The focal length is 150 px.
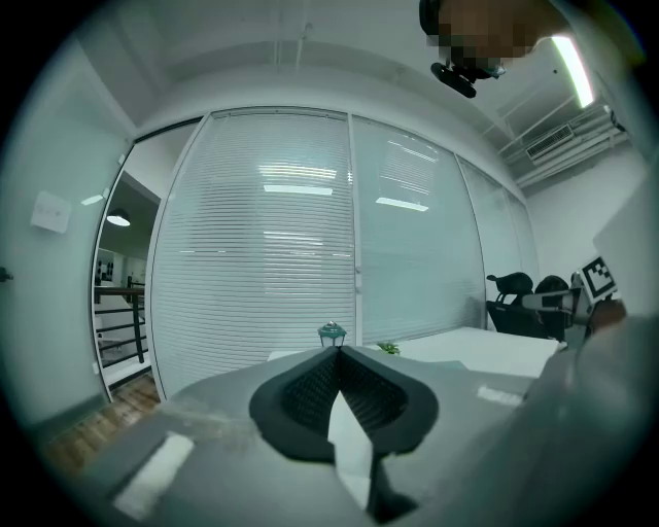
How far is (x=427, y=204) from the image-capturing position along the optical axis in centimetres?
88.2

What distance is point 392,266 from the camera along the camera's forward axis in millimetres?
776

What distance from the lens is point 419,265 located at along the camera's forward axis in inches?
31.87

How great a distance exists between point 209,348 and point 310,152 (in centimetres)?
115.3

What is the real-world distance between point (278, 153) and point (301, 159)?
0.454ft

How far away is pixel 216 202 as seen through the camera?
65.5 cm

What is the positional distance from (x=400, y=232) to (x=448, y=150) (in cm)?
117.6

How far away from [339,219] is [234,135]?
89.9 centimetres

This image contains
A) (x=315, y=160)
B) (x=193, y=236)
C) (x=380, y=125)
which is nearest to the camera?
(x=193, y=236)

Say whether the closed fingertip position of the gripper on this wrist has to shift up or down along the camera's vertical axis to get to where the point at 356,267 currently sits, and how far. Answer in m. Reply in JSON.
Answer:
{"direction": "up", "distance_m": 0.050}

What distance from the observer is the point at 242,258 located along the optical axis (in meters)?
0.65

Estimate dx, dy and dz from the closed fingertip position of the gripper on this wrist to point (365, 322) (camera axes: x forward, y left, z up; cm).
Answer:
(60.3, -15.3, -21.7)

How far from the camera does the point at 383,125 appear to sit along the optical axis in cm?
93.3

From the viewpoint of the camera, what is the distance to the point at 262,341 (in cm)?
61.0

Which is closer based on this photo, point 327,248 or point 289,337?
point 289,337

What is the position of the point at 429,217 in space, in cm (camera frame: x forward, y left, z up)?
(87.0, -62.5, 31.1)

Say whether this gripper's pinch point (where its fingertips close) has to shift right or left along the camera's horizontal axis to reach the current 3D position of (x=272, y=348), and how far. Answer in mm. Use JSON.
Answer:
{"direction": "left", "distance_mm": 267}

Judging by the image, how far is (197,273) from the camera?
1.945 ft

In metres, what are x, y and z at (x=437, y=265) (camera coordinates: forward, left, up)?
(0.835, -0.637, 0.009)

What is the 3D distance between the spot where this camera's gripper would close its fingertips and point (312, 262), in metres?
0.61

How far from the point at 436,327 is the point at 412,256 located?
45.2 cm

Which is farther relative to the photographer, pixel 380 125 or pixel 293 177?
pixel 380 125

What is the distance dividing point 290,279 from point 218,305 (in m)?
0.35

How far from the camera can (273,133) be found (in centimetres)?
77.1

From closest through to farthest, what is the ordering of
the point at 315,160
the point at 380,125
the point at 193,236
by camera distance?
1. the point at 193,236
2. the point at 315,160
3. the point at 380,125

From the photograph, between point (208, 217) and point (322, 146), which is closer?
point (208, 217)

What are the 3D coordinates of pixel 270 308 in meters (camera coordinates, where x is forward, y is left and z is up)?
(0.640, 0.267, -0.183)
